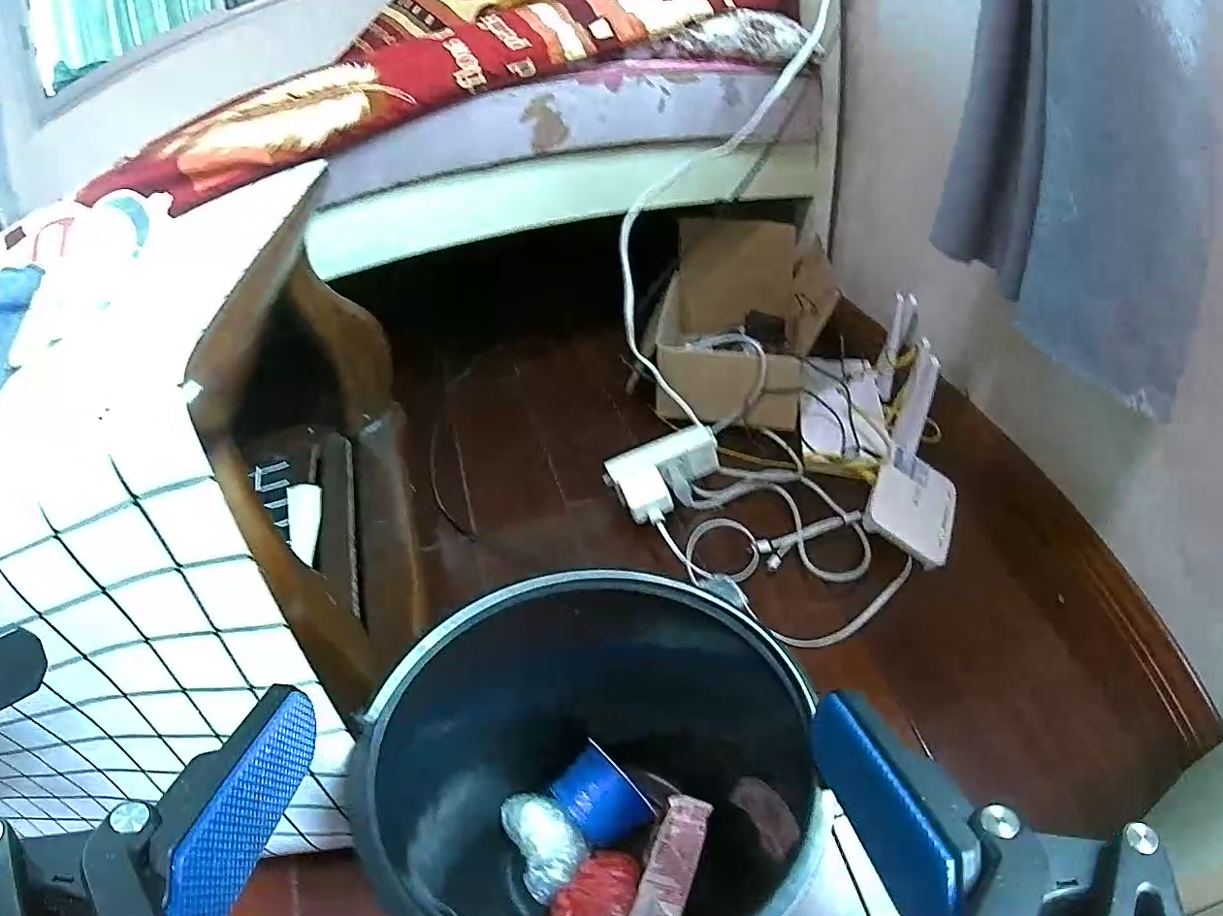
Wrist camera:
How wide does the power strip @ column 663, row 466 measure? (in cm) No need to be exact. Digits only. 8
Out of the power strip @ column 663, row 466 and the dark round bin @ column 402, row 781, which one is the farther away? power strip
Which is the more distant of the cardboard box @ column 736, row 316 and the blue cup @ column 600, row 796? cardboard box
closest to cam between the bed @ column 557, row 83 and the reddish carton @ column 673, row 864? reddish carton
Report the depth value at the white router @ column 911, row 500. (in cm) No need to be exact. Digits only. 61
